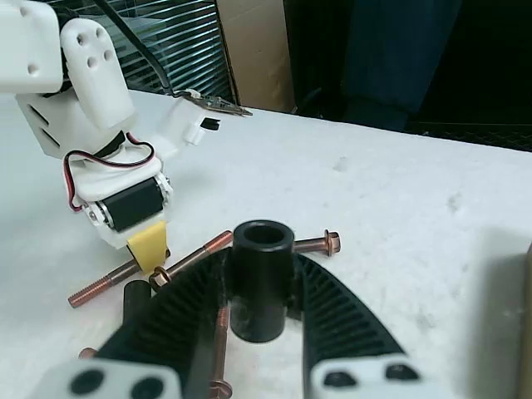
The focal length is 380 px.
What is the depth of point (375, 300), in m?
0.230
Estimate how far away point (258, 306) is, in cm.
12.3
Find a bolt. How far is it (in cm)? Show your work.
Pixel: (327, 244)
Endpoints: (303, 240), (340, 244)
Size in pixels = √((340 − 303)² + (244 − 240)²) = 37 px
True size ≈ 2.5 cm
Depth = focal length × true size / size in pixels = 380 × 2.5 / 37 = 25.7 cm
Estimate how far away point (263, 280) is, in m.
0.119
